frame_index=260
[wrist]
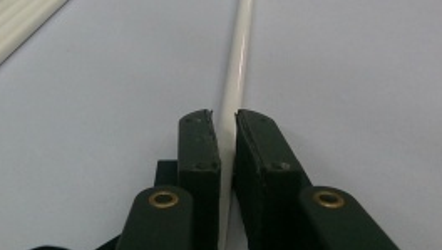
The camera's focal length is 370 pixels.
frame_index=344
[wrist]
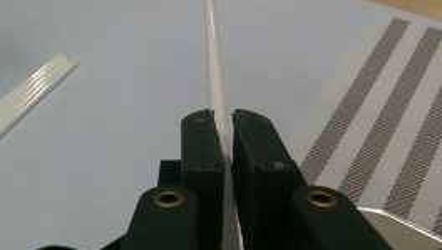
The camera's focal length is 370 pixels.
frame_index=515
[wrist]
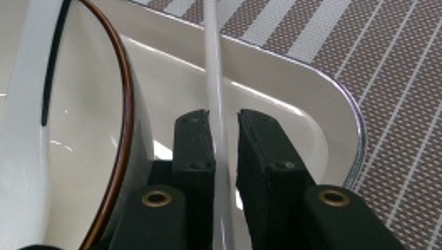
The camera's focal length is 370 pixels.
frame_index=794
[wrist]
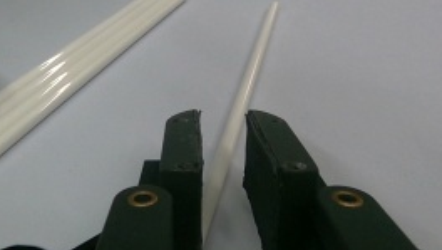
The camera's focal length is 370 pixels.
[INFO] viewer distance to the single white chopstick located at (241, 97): 14cm
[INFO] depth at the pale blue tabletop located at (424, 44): 15cm
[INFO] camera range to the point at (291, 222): 7cm
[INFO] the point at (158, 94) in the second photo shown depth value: 25cm
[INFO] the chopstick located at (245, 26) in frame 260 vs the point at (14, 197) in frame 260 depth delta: 4cm
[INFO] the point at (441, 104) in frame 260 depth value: 13cm
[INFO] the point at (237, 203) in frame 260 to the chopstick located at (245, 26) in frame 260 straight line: 8cm
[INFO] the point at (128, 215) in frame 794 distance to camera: 6cm
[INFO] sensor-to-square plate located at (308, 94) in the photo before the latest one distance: 14cm
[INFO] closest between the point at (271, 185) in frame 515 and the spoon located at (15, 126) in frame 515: the point at (271, 185) in frame 515
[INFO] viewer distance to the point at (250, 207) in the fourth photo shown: 11cm
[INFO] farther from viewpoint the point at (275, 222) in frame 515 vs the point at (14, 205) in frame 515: the point at (14, 205) in frame 515
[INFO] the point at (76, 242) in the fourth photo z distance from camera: 11cm
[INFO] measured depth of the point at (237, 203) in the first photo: 9cm
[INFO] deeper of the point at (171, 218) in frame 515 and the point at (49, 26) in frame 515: the point at (49, 26) in frame 515
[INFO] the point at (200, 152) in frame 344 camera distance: 8cm
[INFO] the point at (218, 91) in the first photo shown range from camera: 13cm
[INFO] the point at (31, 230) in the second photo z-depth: 20cm
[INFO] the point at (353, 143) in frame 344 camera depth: 21cm
